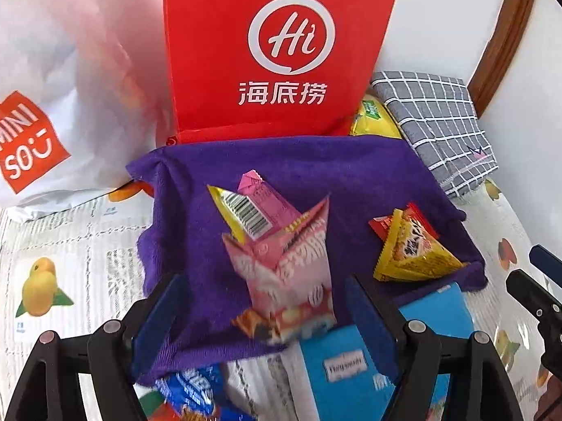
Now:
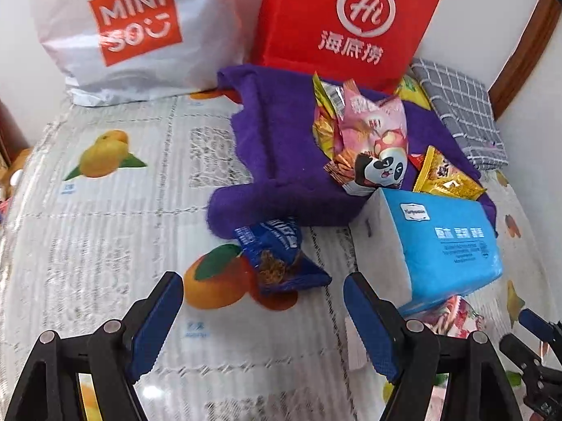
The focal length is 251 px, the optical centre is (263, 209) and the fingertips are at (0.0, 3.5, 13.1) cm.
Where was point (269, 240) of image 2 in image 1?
[184, 397]
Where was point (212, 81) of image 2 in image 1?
[126, 175]
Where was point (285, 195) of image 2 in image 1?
[190, 358]
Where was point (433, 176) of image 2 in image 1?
[399, 254]
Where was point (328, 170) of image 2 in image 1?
[237, 325]
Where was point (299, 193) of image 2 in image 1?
[206, 352]
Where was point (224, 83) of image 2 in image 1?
[136, 177]
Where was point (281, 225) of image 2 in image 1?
[196, 378]
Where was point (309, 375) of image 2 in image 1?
out of view
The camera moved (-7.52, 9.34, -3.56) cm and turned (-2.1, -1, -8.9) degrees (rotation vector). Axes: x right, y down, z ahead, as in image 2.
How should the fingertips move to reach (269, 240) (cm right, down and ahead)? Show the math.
Same point in image 1: (184, 397)
Lens distortion: too large to triangulate
Depth by eye: about 17.3 cm
Right of the camera = (x - centre x) * depth / focal length = (269 - 263) * 17.3 / 251 = 0.4 cm
Down from the camera = (y - centre y) * depth / focal length = (240 - 209) * 17.3 / 251 = 2.1 cm
Offset = (right, down, depth) - fingertips = (0.4, 2.1, 17.3) - (0.0, 3.5, 13.1) = (0.4, -1.4, 4.2) cm
Between the fingers? no
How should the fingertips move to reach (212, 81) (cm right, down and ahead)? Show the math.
Same point in image 1: (126, 175)
Lens distortion: too large to triangulate
Depth by eye: about 27.8 cm
Right of the camera: about -6.4 cm
Down from the camera: about -15.9 cm
Offset = (right, down, depth) - fingertips = (-6.4, -15.9, 27.8) - (0.0, 3.5, 13.1) = (-6.4, -19.4, 14.7) cm
Between the fingers? no
